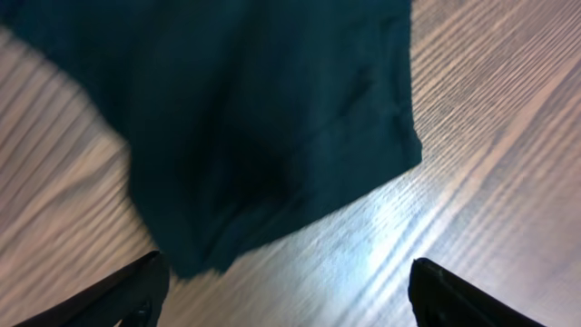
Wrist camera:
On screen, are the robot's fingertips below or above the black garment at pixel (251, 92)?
below
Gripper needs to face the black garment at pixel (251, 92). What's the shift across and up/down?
left by 0.8 inches and up by 1.5 inches
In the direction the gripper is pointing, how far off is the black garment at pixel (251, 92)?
3.6 inches
